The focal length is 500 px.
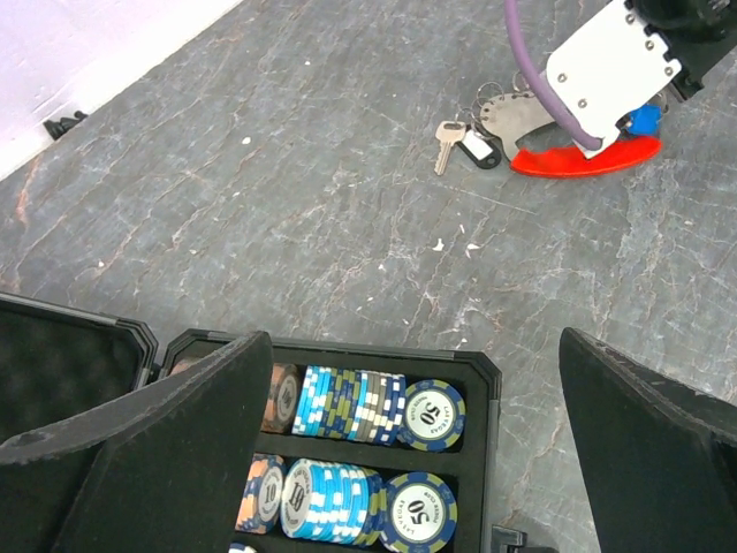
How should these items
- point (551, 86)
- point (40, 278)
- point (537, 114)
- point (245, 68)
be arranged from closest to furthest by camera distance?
point (551, 86)
point (537, 114)
point (40, 278)
point (245, 68)

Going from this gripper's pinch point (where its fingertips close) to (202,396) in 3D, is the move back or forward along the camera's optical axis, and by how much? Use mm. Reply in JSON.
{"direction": "back", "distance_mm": 44}

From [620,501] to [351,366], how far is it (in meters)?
0.204

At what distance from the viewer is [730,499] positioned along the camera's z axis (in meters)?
0.063

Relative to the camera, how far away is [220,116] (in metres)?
0.469

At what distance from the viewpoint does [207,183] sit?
44.2 cm

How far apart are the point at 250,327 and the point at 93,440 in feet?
1.005

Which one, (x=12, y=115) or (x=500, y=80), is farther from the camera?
(x=12, y=115)

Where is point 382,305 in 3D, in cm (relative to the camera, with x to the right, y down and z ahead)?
(1.1, 2.1, 36.3)

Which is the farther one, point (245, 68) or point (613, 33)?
point (245, 68)

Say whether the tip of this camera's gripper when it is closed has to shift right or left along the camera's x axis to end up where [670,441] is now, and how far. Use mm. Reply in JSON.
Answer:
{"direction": "right", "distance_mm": 37}

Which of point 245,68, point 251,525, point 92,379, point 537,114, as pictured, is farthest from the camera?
point 245,68

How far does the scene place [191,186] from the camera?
1.455 ft

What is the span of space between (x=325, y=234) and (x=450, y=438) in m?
0.194

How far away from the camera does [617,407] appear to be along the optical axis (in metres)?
0.100

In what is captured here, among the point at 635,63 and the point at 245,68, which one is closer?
the point at 635,63

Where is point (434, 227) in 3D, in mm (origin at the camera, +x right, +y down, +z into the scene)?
(52, -38, 380)

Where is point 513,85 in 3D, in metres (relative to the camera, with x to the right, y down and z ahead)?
(0.125, -0.164, 0.417)

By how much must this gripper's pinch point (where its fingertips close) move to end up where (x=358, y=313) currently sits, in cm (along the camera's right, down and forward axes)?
(-2.0, 0.8, 21.6)

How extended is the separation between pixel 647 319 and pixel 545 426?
0.334 ft

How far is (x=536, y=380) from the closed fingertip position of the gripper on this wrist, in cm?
20.3

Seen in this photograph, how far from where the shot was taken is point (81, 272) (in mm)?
431

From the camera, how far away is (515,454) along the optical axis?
305 mm

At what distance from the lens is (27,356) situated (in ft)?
1.028

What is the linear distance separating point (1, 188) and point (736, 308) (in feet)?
2.010

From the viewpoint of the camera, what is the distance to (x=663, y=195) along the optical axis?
13.80 inches

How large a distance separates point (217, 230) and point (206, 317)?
2.91 inches
